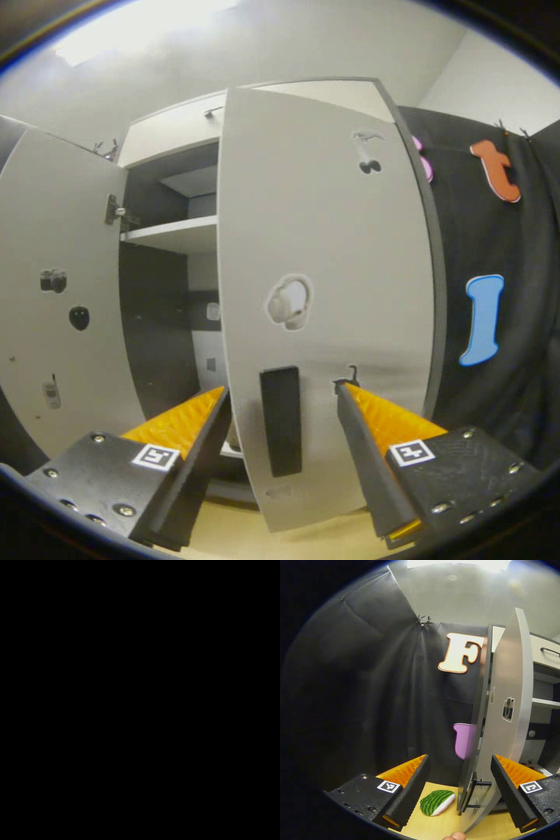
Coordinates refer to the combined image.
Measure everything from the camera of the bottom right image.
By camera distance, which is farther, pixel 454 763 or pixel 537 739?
pixel 454 763

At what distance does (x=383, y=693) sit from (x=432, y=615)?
162.5 centimetres

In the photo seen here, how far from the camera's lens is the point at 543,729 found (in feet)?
1.467

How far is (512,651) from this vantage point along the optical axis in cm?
15.3

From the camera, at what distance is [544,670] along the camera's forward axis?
321 millimetres

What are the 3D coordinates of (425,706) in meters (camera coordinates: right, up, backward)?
(0.033, -0.047, -0.802)

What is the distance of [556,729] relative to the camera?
1.166 ft

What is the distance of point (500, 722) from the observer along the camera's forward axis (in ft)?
0.607

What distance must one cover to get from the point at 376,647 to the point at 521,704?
58.8 cm

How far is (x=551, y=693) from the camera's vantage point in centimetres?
43.7

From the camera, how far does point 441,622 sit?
0.842 metres

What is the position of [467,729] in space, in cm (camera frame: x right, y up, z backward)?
(27.8, -20.2, -67.9)

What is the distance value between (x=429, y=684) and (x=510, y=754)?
2.338ft

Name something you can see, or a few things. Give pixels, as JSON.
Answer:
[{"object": "light wood-grain floor", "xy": [442, 824]}]

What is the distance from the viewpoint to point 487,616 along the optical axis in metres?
1.161

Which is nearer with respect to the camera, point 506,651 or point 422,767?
point 422,767

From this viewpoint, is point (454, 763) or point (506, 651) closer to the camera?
point (506, 651)

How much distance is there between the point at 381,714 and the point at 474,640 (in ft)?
2.530
